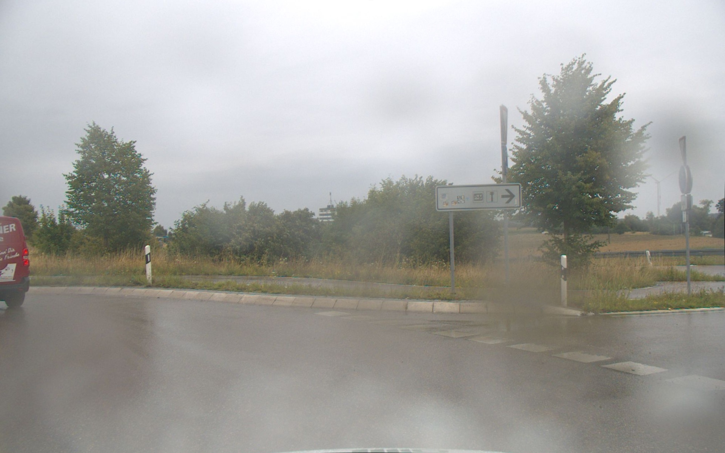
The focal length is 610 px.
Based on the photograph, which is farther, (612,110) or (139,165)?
(139,165)

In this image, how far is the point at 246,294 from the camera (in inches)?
544

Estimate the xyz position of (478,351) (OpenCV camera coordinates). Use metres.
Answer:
(1.38, 1.53, 7.63)

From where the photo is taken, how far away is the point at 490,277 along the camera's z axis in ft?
55.2

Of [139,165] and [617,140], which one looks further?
[139,165]

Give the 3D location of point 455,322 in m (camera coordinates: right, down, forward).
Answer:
(1.45, 1.58, 10.17)

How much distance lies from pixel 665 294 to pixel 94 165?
76.3 ft

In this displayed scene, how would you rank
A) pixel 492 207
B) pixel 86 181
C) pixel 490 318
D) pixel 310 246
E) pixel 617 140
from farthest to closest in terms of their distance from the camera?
pixel 86 181 → pixel 310 246 → pixel 617 140 → pixel 492 207 → pixel 490 318

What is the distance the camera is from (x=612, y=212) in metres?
17.4

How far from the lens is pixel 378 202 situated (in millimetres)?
26494

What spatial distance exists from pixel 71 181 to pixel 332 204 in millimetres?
11802

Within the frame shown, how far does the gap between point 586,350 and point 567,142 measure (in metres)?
11.8

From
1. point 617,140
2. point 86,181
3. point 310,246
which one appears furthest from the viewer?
point 86,181

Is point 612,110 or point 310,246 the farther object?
point 310,246

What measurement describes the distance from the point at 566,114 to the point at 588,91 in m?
0.92

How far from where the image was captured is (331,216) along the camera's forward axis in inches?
992

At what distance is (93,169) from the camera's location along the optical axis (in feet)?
88.4

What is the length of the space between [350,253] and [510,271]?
6229 millimetres

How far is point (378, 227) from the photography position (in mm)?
24735

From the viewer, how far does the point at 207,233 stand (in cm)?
2757

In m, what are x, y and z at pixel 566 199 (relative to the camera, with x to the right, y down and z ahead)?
(6.19, -0.71, 19.08)

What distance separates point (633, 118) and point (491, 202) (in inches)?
344

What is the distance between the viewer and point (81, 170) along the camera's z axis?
2707 centimetres
